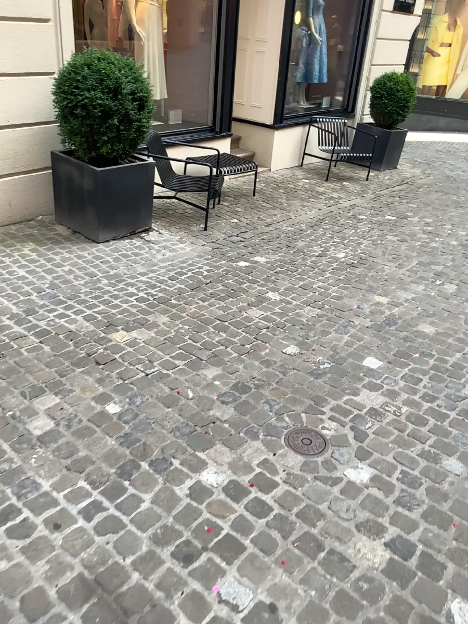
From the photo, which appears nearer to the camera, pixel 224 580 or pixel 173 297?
pixel 224 580

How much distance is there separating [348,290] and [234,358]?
1298mm

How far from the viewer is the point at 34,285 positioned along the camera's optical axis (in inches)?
138

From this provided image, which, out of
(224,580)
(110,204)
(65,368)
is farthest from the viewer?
(110,204)

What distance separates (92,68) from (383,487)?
11.4ft

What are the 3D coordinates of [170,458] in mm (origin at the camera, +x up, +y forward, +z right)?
(-609, 2062, -248)

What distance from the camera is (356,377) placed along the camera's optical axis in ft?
8.71

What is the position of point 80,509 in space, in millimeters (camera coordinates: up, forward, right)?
(-713, 1810, -533)

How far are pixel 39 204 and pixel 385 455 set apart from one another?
3.61 metres

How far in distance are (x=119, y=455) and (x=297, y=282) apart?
211 cm

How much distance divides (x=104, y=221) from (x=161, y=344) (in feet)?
5.79

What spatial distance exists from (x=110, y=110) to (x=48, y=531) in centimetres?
312

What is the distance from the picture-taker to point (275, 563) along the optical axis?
165 centimetres

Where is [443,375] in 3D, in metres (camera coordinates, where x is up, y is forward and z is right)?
(-0.37, 2.70, 1.10)

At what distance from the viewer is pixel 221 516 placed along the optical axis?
5.93ft

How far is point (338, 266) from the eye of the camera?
4.16 meters

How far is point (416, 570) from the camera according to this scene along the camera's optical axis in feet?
5.38

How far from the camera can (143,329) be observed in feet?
9.94

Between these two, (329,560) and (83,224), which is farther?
(83,224)

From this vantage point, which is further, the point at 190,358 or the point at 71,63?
the point at 71,63

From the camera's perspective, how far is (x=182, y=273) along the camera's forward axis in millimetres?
3865

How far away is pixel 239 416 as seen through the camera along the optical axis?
233 cm

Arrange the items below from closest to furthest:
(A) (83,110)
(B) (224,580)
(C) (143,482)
(B) (224,580) < (C) (143,482) < (A) (83,110)
